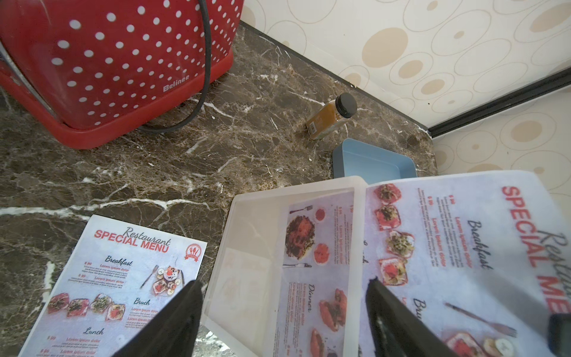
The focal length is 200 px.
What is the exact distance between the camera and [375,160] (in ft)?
1.735

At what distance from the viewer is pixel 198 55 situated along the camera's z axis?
0.878 ft

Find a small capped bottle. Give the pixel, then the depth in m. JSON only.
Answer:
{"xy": [330, 116], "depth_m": 0.381}

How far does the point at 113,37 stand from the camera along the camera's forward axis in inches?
6.45

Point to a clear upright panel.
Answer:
[255, 246]

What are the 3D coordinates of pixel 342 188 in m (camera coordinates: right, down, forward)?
(0.055, 0.009, 0.185)

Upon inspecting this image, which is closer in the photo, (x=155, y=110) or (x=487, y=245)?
(x=487, y=245)

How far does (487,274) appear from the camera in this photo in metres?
0.116

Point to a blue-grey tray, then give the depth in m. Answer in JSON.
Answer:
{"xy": [374, 160], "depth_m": 0.527}

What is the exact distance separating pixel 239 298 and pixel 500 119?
89.2cm

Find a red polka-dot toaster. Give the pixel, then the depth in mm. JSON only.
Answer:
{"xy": [117, 61], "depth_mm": 182}

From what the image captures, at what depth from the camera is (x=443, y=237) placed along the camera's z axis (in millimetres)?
133

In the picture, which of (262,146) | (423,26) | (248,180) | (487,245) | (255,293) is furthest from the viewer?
(423,26)

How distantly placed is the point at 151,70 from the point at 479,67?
0.759 m

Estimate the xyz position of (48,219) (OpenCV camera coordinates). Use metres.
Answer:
(-0.264, 0.043, 0.224)

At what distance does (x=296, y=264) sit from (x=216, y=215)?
0.169 metres

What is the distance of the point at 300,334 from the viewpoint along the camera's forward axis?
0.531ft

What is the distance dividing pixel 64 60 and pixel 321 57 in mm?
514

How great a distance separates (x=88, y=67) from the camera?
0.551ft

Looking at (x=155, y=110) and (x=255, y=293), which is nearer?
(x=255, y=293)

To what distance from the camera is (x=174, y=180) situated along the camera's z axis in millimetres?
293
